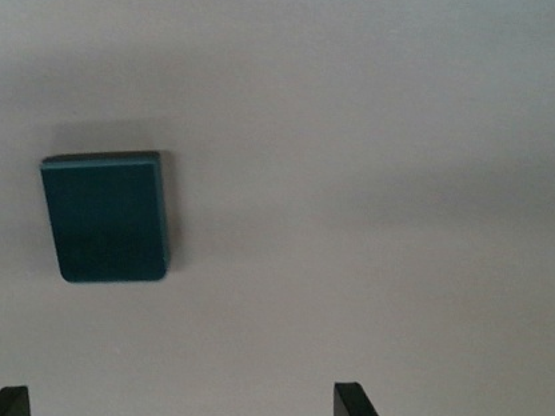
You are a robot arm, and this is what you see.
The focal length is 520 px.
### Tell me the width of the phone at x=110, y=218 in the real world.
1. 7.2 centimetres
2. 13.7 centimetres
1

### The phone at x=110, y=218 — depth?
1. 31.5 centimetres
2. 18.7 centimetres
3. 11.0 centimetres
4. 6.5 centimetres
1

